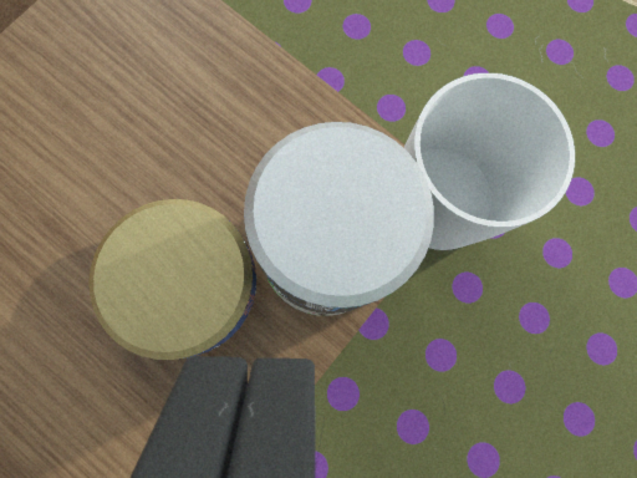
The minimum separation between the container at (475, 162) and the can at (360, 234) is 0.008 m.
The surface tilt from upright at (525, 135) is 2 degrees.
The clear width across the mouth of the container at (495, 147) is 0.069 m.
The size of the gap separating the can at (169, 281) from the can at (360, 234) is 0.005 m.
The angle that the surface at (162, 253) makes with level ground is 0 degrees.
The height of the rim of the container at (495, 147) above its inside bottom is 0.081 m.
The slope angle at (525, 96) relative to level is 89 degrees.
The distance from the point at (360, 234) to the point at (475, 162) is 0.152 m.
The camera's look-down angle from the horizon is 79 degrees.
